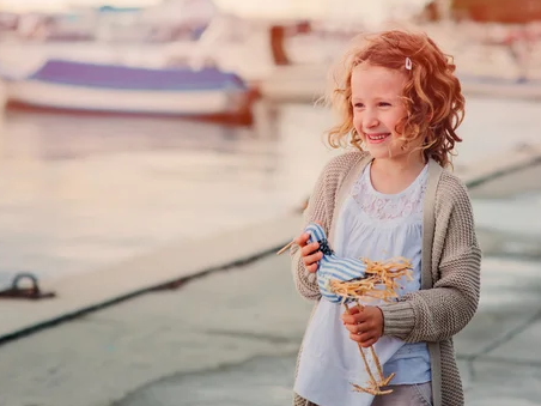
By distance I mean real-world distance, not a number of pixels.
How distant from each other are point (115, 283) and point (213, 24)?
49184 mm

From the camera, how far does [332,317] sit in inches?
136

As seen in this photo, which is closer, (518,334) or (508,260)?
(518,334)

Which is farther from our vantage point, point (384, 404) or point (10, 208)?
point (10, 208)

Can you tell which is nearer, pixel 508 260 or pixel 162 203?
pixel 508 260

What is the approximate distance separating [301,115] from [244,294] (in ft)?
128

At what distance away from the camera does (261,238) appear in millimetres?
10436

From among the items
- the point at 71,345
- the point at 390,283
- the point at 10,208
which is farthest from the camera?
the point at 10,208

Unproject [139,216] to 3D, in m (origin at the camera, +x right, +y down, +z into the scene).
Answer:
(-1.40, 0.14, 15.00)

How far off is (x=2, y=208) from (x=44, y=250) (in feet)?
12.6

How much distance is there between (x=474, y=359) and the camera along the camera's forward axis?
22.0 feet

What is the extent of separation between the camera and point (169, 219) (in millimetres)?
14468

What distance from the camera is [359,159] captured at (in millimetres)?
3608

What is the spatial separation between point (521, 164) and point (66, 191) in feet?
19.3

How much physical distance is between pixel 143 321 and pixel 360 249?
13.9ft

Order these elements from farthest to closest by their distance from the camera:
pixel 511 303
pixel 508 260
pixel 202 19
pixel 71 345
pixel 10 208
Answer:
pixel 202 19 > pixel 10 208 > pixel 508 260 > pixel 511 303 > pixel 71 345

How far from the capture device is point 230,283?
8737 millimetres

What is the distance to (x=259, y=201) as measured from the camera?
16540mm

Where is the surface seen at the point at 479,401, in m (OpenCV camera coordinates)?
(0.89, 0.84, 5.94)

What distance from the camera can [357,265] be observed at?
322cm

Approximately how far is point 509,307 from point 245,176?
45.5 feet

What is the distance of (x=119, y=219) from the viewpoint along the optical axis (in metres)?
14.5

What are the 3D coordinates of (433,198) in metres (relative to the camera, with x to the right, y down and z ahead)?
(0.40, -0.01, 3.41)
